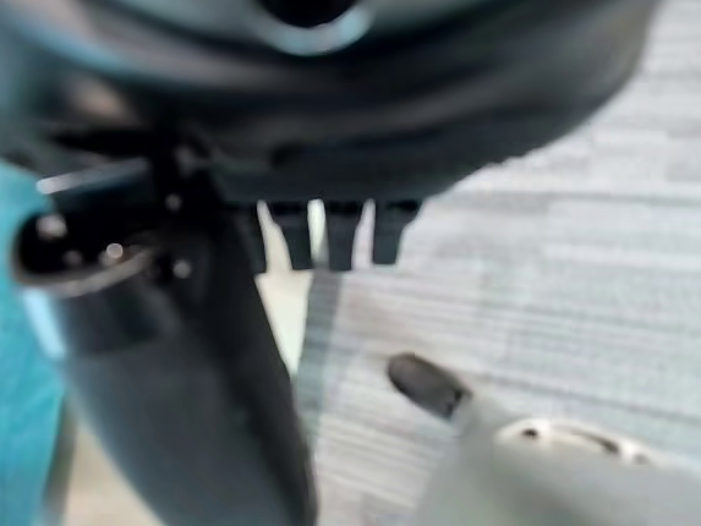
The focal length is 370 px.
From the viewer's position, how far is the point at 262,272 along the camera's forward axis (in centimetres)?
11.9

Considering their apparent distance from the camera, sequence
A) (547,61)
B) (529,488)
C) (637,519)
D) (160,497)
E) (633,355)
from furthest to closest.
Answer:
(633,355), (529,488), (637,519), (160,497), (547,61)

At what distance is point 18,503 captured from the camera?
0.768 ft

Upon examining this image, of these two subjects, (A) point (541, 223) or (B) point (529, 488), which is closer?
(B) point (529, 488)

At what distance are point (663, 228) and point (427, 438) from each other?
0.46 m

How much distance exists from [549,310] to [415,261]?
215 mm

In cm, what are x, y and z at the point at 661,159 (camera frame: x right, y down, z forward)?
(45.0, -15.0, 55.9)

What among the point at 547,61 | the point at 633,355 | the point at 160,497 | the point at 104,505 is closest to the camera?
the point at 547,61

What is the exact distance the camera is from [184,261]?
2.48 inches

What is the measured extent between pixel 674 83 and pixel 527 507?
0.68 metres

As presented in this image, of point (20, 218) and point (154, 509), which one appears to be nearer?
point (154, 509)

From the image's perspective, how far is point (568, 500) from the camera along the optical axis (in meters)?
0.17

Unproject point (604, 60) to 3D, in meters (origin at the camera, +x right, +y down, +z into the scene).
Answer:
(0.038, -0.030, 0.057)

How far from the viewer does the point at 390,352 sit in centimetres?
62.7

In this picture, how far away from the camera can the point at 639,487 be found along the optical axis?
6.80 inches

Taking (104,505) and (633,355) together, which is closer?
(104,505)

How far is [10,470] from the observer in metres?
0.23

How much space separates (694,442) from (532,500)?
0.49 meters

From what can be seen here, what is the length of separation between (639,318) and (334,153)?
2.048ft

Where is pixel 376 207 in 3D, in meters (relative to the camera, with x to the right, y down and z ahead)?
(0.007, -0.016, 0.109)

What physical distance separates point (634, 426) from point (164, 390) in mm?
635

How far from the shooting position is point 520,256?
59.3cm

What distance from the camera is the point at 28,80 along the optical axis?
4.9 cm
